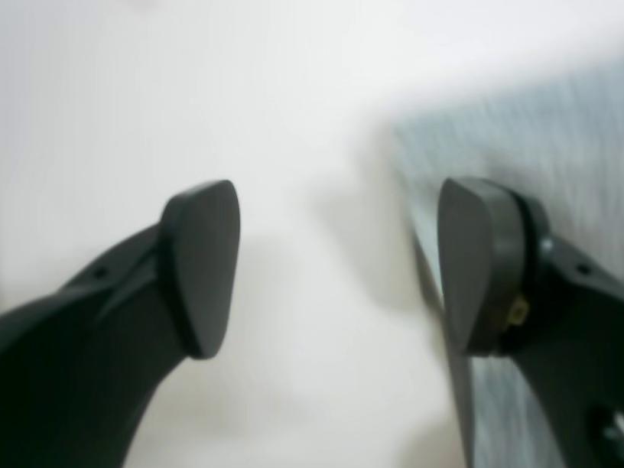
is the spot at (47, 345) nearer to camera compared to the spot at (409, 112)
Yes.

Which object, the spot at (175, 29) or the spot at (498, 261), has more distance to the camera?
My answer is the spot at (175, 29).

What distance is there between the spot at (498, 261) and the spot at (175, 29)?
Estimated: 24.0cm.

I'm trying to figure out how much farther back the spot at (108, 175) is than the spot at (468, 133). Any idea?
About 8.4cm further away.

